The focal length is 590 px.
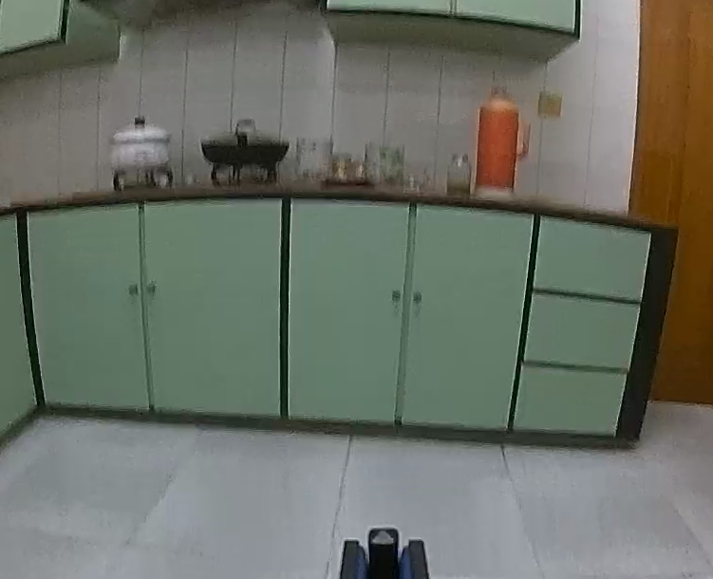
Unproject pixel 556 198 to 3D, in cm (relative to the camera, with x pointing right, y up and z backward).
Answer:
(76.9, 37.8, -218.3)

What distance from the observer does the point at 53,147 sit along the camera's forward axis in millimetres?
2255

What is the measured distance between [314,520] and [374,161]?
41.86 inches

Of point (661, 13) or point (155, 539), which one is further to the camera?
point (661, 13)

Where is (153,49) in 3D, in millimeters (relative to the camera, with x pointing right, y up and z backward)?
(-819, 1020, -2165)

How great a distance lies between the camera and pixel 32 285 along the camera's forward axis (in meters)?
1.81

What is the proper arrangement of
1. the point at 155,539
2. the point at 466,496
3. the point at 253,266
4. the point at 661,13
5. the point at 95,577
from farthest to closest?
the point at 661,13 → the point at 253,266 → the point at 466,496 → the point at 155,539 → the point at 95,577

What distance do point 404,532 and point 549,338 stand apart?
767 mm

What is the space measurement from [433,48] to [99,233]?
136.6cm

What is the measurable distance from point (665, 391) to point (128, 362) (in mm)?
2184

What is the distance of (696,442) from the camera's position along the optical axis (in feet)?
6.17

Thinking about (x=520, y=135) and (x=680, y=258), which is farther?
(x=680, y=258)

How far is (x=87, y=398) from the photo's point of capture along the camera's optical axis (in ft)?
6.20

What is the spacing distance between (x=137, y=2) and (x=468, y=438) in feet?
6.26

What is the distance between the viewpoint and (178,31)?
214.7 centimetres

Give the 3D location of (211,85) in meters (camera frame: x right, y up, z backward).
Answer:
(-0.568, 0.828, -2.181)

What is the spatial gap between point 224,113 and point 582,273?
1.45 metres

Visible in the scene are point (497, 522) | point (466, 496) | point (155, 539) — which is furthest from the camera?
point (466, 496)

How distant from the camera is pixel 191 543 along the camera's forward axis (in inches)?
48.97

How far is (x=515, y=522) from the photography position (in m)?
1.38

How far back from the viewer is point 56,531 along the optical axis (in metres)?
1.24

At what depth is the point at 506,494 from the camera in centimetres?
150.4

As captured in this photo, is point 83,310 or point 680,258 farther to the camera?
point 680,258
